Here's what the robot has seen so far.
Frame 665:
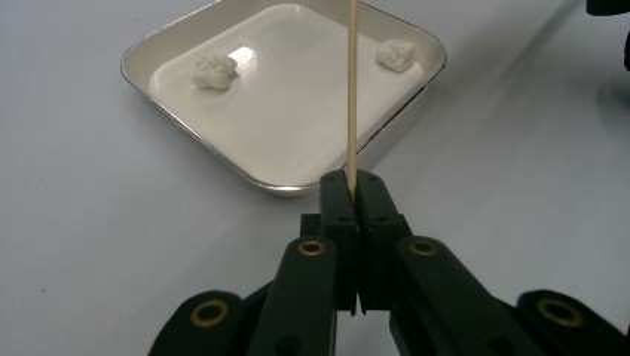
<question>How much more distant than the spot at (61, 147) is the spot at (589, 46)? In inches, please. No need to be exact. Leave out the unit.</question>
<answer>2</answer>
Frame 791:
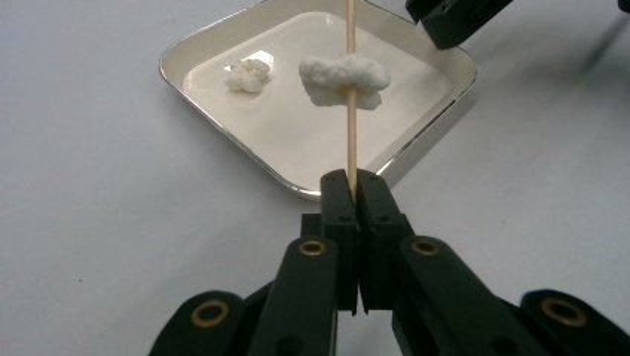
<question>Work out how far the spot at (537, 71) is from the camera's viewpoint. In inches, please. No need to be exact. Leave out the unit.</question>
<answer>9</answer>
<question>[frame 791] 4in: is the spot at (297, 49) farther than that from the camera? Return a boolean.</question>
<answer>true</answer>
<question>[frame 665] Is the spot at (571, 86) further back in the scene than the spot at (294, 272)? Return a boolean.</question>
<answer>true</answer>
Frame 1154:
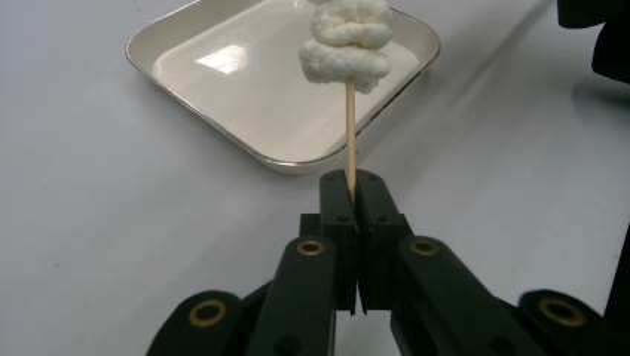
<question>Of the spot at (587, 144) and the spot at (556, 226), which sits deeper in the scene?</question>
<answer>spot at (587, 144)</answer>
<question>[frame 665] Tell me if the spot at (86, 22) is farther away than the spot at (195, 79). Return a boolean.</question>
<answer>true</answer>
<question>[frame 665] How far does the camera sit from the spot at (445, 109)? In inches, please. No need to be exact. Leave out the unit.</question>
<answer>8</answer>
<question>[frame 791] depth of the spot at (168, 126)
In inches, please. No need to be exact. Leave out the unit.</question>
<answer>7</answer>
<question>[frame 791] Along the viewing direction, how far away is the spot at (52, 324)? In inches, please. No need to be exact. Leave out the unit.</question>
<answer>5</answer>
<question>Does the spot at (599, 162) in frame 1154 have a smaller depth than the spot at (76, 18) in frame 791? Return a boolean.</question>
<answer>true</answer>
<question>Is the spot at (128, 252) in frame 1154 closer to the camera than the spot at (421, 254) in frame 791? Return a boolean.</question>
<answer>false</answer>
